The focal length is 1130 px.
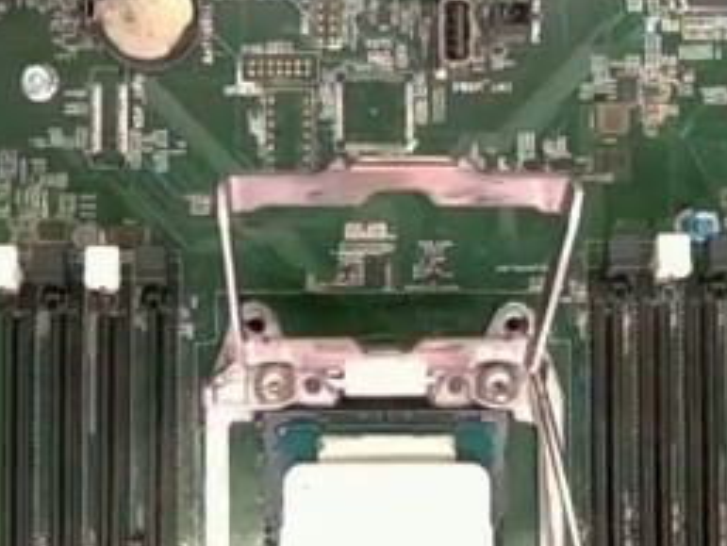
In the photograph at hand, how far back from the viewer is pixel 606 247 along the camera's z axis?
0.231 m

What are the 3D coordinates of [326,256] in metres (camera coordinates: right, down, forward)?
(-0.008, -0.004, 0.241)

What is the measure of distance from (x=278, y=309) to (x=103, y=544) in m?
0.061

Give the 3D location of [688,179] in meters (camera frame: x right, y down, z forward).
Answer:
(0.070, -0.020, 0.244)

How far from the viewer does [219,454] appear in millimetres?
238

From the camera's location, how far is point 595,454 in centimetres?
24.1

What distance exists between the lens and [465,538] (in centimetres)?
23.4

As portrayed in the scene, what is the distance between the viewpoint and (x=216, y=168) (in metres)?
0.239

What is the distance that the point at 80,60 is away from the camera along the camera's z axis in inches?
9.39

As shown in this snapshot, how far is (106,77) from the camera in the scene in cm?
23.9

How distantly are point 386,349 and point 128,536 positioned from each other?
67 millimetres

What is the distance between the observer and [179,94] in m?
0.239

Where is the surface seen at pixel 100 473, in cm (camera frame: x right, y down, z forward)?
(-5.5, 4.2, 23.7)

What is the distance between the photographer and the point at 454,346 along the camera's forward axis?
23.7cm

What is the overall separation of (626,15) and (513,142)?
38 mm

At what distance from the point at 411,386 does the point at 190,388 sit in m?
0.047

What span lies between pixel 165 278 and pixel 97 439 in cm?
3.9

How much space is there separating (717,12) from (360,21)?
0.078m
